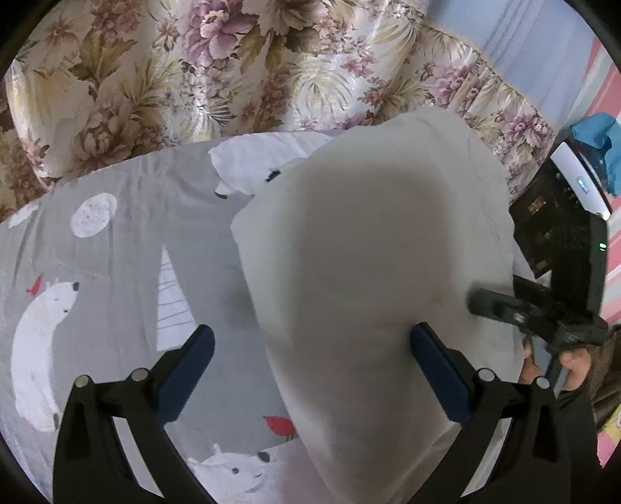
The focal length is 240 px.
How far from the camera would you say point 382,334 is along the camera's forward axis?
0.108m

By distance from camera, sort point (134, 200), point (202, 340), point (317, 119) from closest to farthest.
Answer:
1. point (202, 340)
2. point (134, 200)
3. point (317, 119)

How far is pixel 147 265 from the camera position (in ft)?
0.504

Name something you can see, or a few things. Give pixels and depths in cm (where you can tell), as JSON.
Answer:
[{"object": "grey polar-bear bedsheet", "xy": [116, 248], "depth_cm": 15.1}, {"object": "cream garment", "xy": [372, 271]}, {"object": "floral cover", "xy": [233, 69], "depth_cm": 22.3}]

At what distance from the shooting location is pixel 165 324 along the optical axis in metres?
0.136

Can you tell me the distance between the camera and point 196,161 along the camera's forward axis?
0.220 m

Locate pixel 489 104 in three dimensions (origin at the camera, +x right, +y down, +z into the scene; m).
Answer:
(0.534, -0.449, 0.453)

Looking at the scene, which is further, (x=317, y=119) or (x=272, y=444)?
(x=317, y=119)

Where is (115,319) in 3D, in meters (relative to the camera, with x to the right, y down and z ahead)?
(-0.140, 0.046, 0.124)

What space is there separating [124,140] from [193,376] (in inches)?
14.54

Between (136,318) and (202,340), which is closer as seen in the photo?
(202,340)

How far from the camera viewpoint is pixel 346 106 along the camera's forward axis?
1.177 ft

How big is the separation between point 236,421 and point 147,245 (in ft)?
0.485

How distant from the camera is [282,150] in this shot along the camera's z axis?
25.8 cm

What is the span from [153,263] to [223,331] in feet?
0.258

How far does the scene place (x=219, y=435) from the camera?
0.108 m

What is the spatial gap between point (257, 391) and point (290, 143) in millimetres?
262

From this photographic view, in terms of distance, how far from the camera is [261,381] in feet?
0.446
